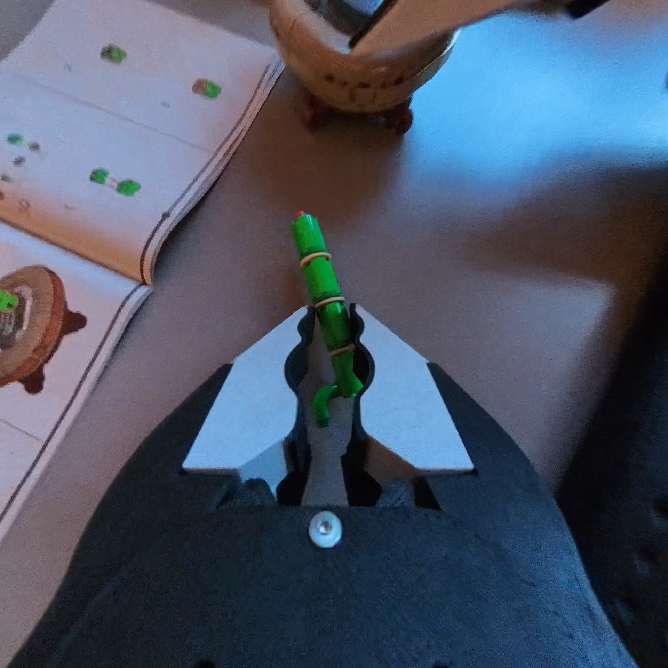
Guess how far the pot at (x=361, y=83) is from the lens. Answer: 143 mm
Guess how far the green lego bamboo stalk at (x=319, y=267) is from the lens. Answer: 147 mm
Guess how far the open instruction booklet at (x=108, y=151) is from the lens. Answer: 176 mm
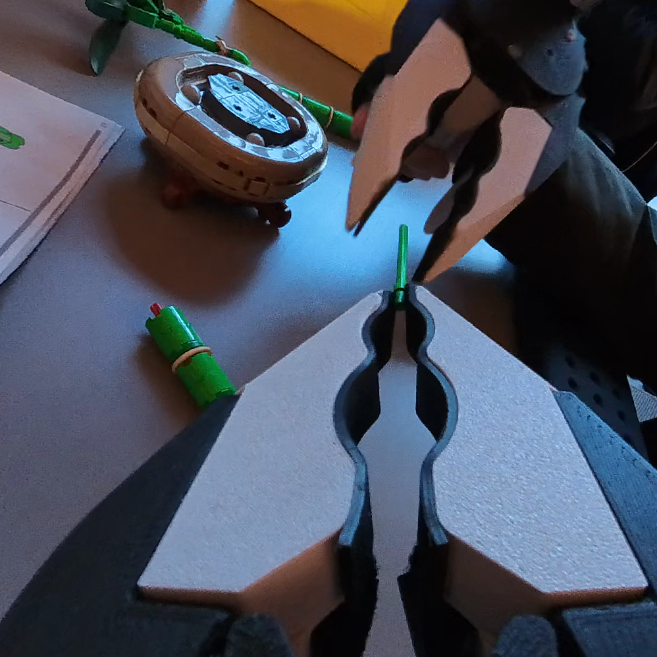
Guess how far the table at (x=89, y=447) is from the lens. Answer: 206 mm
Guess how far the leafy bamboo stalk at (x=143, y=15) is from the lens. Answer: 354 mm
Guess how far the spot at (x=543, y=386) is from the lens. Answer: 92 mm
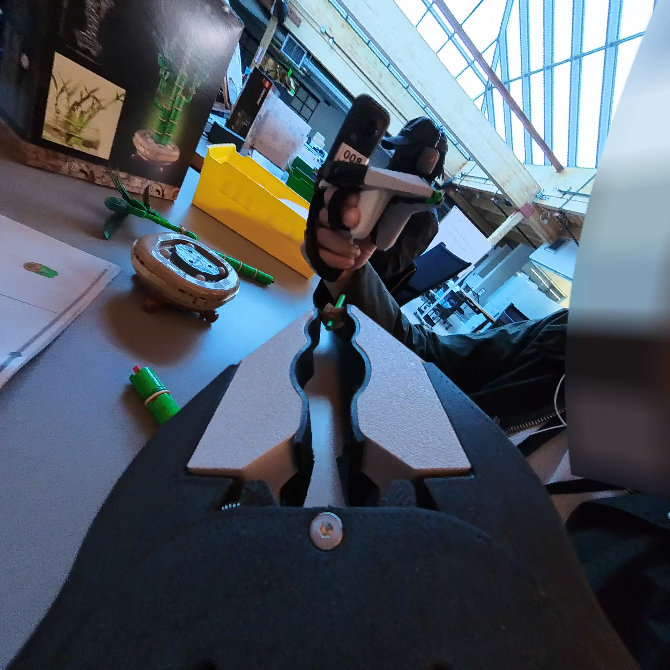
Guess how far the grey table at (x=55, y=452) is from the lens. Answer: 159 mm
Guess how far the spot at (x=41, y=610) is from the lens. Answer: 121 mm
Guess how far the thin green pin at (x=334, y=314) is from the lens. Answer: 137 mm
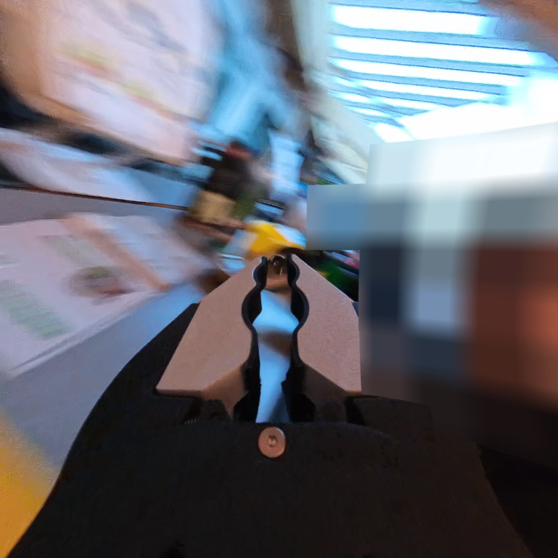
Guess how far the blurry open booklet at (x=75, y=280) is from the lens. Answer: 299 mm
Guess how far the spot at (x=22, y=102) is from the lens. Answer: 1214 mm
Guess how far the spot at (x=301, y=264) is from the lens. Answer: 123 mm
